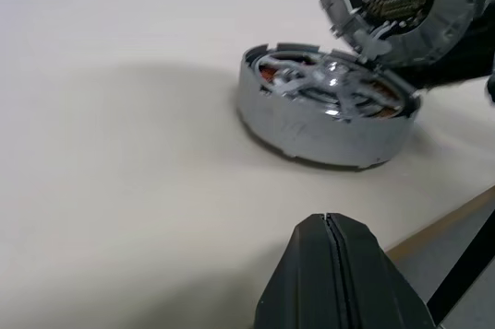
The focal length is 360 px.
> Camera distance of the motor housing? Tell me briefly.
Estimated at 14 centimetres.
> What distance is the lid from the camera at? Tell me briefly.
Maybe 14 centimetres.
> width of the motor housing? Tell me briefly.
8 centimetres
